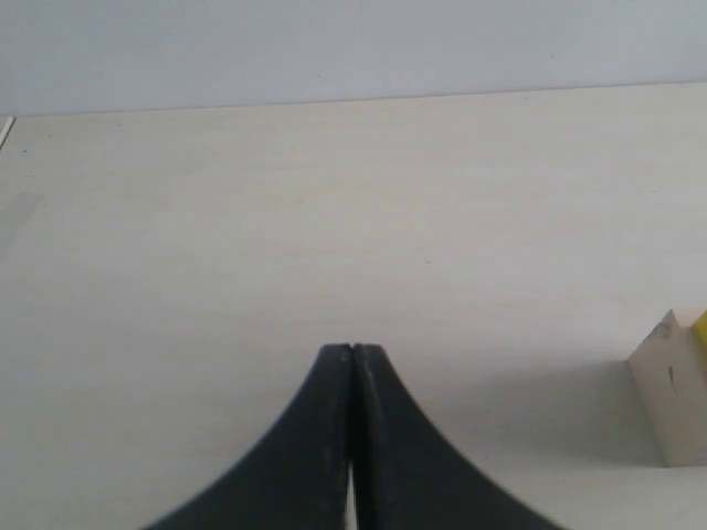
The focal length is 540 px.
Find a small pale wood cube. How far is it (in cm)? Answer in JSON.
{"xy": [668, 363], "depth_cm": 36.9}
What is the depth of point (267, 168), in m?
0.569
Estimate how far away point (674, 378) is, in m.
0.364
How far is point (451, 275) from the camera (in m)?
0.481
